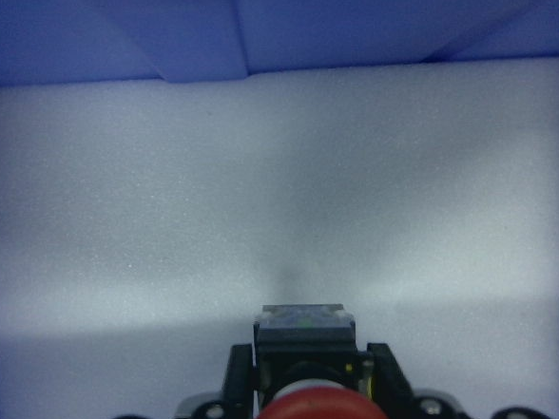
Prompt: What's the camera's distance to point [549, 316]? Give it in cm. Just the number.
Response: 20.1

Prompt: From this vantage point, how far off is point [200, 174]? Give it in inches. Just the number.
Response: 7.4

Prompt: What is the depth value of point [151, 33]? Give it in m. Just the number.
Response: 0.121

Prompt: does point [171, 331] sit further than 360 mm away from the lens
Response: Nope.

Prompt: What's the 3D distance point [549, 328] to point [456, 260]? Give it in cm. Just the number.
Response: 5.5

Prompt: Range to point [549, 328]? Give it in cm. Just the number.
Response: 20.2

